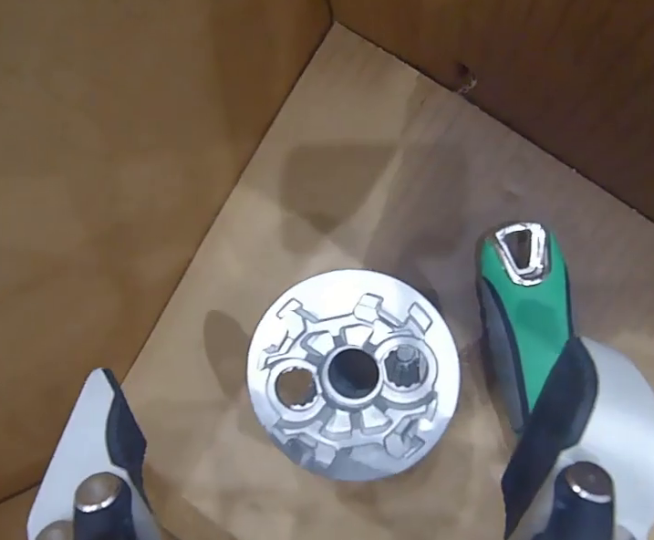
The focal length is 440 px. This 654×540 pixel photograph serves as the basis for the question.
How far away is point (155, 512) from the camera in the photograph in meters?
0.191

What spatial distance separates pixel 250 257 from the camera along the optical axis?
7.39 inches

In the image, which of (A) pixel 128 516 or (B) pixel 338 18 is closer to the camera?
(A) pixel 128 516

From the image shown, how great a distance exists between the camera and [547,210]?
0.166m

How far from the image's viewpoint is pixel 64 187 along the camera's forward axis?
0.115m

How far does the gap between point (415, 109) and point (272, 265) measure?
3.32 inches

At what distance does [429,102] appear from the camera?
177 mm

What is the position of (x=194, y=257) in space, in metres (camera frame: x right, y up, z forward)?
(-0.059, 0.002, 0.193)

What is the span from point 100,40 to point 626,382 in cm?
13.1

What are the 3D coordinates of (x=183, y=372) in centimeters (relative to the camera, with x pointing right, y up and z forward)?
(-6.4, -4.8, 19.1)

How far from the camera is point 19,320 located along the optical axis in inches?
4.89

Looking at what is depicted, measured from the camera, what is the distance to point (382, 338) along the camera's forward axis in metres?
0.118

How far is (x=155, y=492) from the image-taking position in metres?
0.193

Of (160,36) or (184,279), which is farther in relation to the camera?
(184,279)

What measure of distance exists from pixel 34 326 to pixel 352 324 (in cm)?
9.2

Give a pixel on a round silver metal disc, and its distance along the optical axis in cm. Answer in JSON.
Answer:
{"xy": [355, 374], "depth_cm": 12.0}

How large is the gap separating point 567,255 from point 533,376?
5.1cm

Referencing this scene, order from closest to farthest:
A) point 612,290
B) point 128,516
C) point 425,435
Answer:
point 128,516
point 425,435
point 612,290
